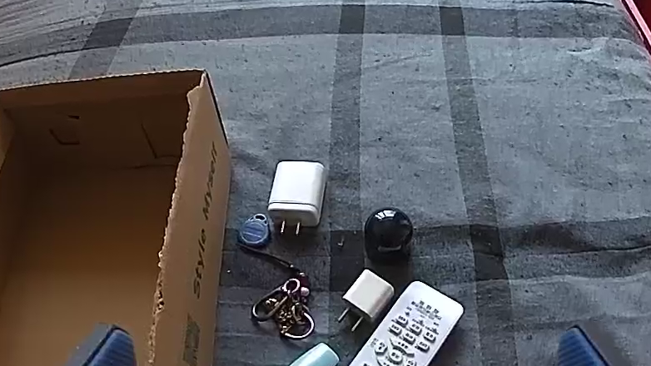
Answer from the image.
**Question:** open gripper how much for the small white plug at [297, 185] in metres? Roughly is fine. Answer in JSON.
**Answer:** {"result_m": 0.04}

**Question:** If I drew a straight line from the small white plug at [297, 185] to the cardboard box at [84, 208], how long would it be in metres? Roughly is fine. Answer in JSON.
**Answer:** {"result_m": 0.21}

